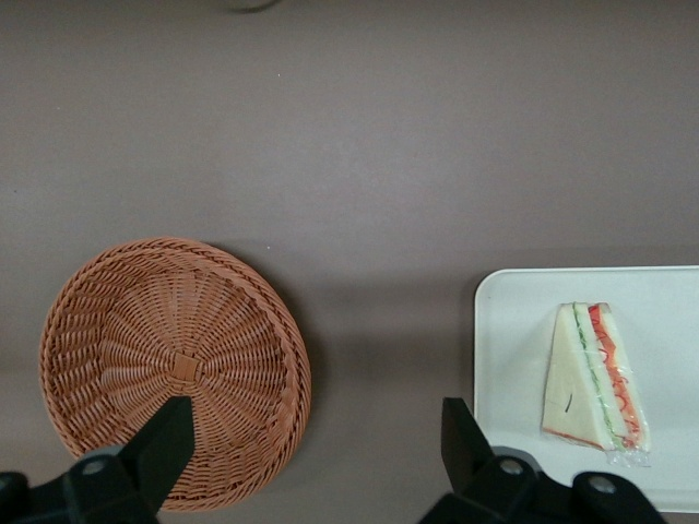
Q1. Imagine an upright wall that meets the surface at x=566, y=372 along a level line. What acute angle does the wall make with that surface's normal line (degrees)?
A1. approx. 85°

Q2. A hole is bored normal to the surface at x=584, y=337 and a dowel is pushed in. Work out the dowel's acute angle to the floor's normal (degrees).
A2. approx. 51°

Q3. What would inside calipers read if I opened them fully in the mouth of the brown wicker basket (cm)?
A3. approx. 26.6 centimetres

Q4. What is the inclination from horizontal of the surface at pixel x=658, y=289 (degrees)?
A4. approx. 0°

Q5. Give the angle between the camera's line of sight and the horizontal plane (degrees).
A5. approx. 83°

